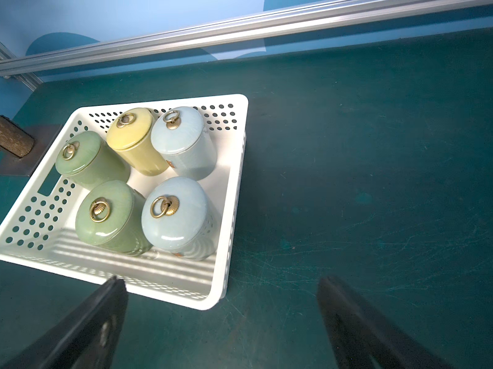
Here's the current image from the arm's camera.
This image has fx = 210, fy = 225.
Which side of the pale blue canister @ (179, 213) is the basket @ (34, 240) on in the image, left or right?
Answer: left
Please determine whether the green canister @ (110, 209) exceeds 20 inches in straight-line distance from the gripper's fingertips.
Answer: No.
